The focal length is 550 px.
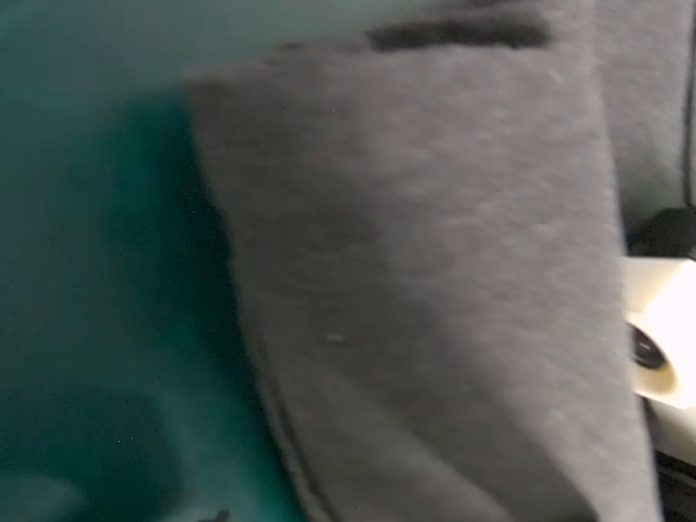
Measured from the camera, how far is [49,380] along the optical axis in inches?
3.54

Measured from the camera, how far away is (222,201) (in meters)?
0.092

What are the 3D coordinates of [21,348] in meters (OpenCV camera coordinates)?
(-0.048, 0.012, 0.088)

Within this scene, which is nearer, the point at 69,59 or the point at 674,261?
the point at 69,59

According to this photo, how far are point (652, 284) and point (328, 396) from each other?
3.20 inches

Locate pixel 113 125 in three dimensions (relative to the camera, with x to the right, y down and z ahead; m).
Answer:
(-0.038, -0.021, 0.095)

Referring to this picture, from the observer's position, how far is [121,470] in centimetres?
9.7

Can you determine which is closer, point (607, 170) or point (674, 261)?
point (607, 170)

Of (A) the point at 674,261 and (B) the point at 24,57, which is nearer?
(B) the point at 24,57

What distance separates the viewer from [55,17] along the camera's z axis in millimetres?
89

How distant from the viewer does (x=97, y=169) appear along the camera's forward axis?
93 mm

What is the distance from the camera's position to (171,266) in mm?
102

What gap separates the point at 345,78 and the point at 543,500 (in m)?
0.072

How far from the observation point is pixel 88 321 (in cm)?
9.3

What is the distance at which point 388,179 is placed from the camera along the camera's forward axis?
83mm

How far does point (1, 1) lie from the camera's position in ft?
0.278

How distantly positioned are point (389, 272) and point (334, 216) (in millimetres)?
12

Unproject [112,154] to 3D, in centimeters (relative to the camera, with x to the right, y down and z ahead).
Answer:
(-3.8, -1.7, 9.5)

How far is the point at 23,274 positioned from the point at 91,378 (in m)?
0.019

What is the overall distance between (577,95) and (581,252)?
2.5cm
